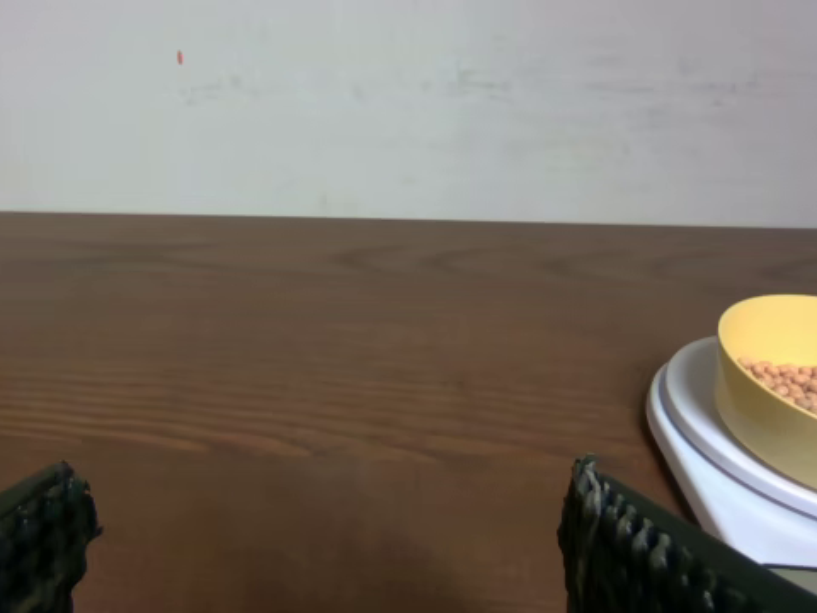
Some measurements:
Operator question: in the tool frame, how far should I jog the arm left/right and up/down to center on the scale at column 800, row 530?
Move 21.2 centimetres to the right and 12.7 centimetres down.

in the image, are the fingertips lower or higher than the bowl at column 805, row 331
The fingertips are lower in the image.

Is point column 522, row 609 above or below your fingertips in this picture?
Point column 522, row 609 appears below the fingertips in the picture.

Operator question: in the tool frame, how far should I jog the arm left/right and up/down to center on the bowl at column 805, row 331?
In the gripper's own frame, pointing the fingers straight at the bowl at column 805, row 331 calls for a shift of 26.3 centimetres to the right and 7.4 centimetres down.

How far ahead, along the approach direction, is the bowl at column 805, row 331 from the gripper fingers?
The bowl at column 805, row 331: 19.7 centimetres.

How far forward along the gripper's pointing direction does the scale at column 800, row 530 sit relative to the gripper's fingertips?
10.7 centimetres ahead.

